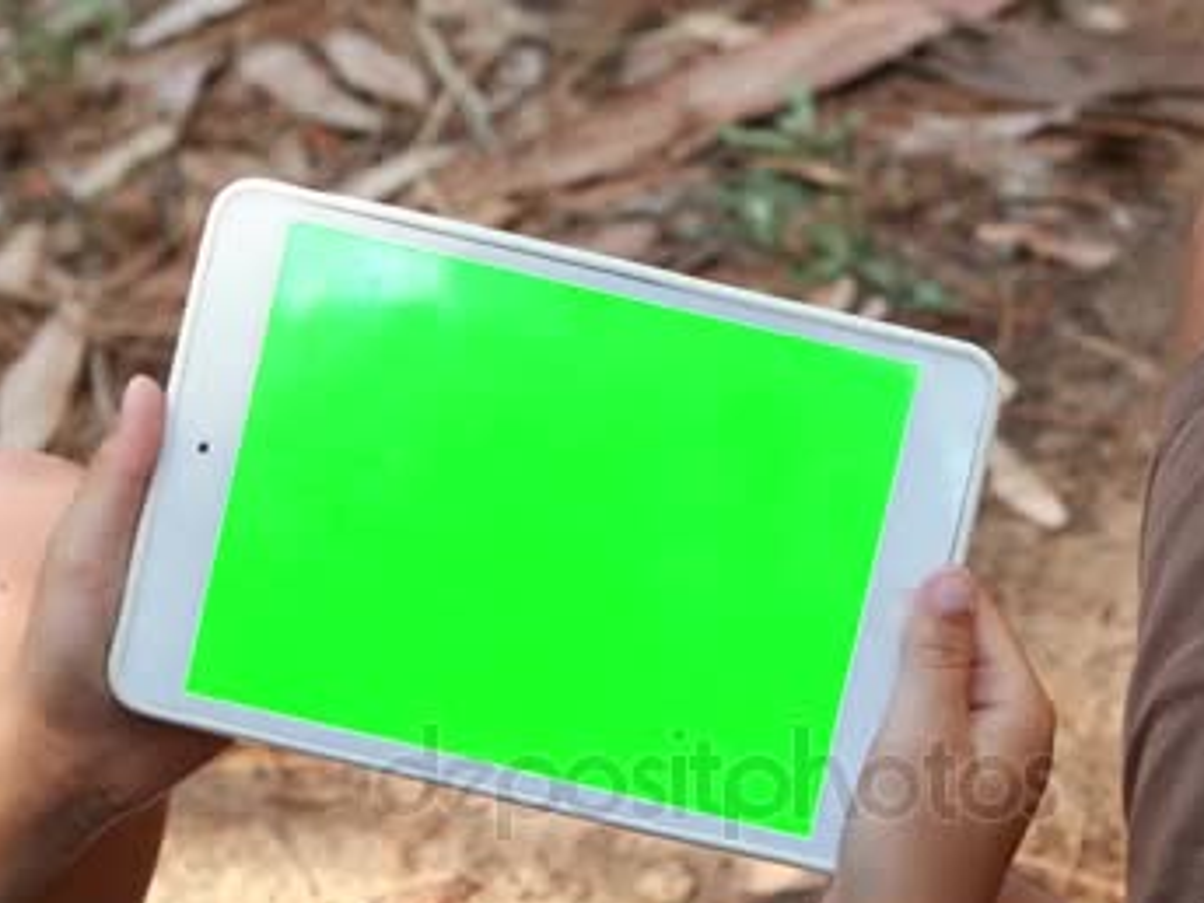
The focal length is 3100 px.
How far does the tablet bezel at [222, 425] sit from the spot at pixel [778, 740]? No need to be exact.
about 160mm

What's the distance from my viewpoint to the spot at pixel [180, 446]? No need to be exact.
about 771mm

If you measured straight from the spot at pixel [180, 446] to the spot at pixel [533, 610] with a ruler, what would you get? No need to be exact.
about 98mm

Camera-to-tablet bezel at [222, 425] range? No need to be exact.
about 773mm

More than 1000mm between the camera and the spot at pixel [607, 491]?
no

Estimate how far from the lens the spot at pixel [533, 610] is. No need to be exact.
about 787mm

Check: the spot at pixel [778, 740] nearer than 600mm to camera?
no

